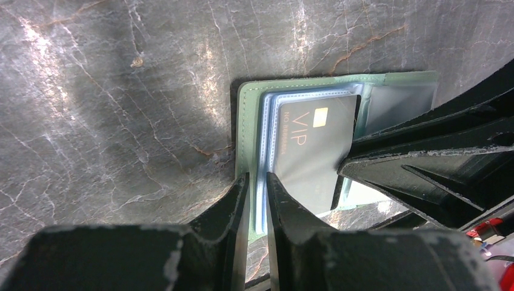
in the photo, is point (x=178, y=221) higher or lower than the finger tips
lower
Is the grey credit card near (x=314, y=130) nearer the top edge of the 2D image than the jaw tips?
yes
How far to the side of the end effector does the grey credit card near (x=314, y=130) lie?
right: 1.3in
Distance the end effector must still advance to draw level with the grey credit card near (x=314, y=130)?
roughly 0.7in
